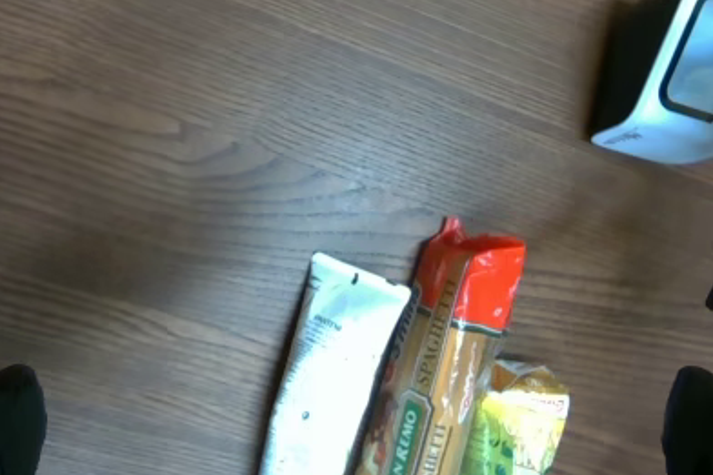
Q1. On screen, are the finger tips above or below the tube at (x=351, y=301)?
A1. below

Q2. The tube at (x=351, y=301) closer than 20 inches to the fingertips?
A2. yes

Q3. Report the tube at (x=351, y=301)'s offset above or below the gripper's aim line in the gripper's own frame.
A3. 6.2 inches down

